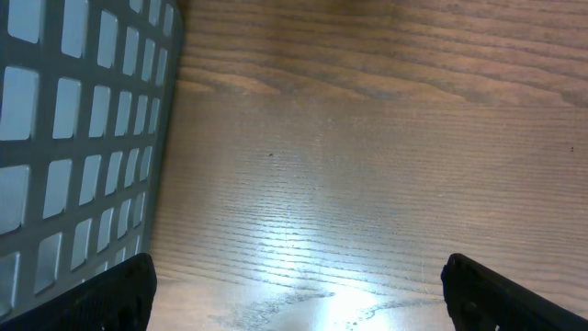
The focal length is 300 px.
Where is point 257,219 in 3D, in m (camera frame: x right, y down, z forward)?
(-0.036, 0.049, 0.278)

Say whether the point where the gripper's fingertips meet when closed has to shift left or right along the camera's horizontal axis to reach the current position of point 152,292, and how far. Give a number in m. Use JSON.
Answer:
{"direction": "left", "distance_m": 0.047}

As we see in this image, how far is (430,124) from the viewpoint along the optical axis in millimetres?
260

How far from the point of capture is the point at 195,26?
0.863ft

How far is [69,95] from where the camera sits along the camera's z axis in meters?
0.13

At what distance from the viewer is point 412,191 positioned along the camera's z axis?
267 mm

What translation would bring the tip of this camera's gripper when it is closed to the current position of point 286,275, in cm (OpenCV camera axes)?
(-0.9, 6.9, 18.7)

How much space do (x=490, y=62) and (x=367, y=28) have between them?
0.356ft

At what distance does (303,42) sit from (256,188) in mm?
136

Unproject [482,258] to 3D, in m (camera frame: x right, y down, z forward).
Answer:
(0.170, 0.084, 0.269)

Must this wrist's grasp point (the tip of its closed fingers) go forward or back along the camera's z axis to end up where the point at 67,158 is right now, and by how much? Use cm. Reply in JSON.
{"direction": "forward", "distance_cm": 4.4}

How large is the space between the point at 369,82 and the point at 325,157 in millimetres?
76

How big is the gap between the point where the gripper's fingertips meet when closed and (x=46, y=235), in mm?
120

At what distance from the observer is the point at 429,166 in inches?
10.38

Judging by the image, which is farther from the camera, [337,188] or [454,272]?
[337,188]

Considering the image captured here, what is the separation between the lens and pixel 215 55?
265mm

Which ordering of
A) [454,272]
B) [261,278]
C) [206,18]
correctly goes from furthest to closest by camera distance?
[261,278], [206,18], [454,272]

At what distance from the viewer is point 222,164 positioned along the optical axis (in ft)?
0.90

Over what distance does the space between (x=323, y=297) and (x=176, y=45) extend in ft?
0.86

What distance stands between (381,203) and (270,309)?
14.7 centimetres

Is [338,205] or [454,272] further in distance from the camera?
[338,205]

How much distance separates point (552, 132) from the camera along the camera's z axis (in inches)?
10.00

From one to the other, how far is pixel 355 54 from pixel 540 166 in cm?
18.9

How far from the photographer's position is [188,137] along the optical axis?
0.27m

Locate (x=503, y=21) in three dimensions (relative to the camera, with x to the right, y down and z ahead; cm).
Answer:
(17.4, -12.1, 24.7)

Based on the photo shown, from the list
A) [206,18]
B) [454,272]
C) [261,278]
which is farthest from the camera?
[261,278]
